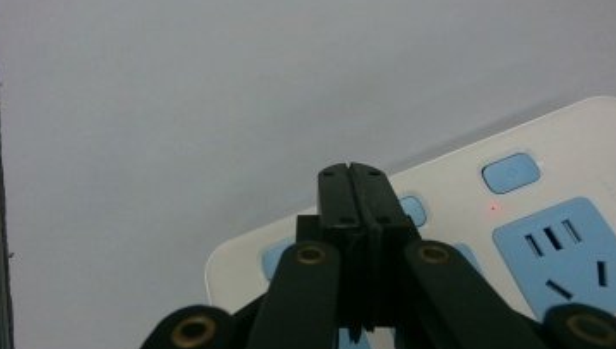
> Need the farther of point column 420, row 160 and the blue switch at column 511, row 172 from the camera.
Point column 420, row 160
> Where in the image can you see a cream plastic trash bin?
No cream plastic trash bin in this image
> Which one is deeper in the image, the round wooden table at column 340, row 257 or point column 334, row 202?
Not in the image
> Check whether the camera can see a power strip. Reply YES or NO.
YES
